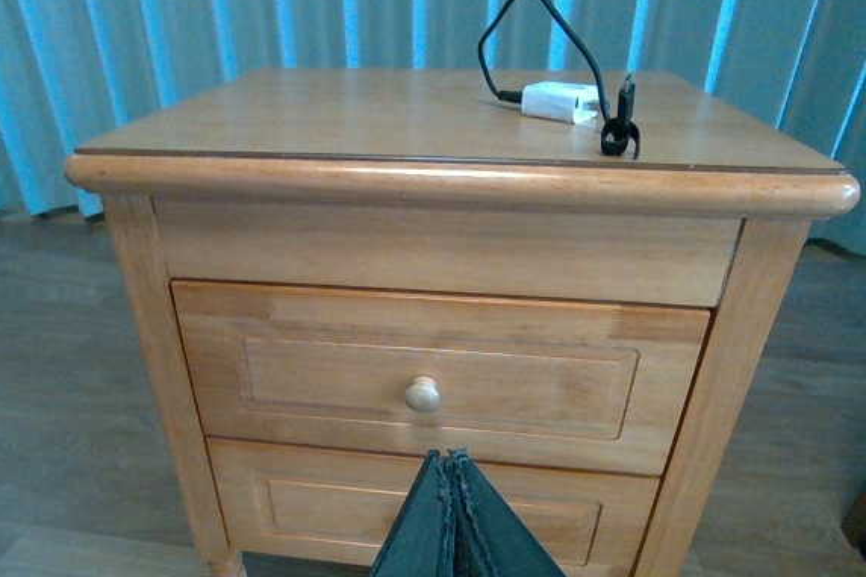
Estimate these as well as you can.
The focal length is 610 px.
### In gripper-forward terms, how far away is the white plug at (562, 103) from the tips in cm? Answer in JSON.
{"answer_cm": 37.9}

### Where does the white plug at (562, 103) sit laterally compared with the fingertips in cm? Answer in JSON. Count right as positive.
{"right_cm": 12.0}

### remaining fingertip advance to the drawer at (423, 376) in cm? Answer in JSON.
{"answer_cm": 28.8}

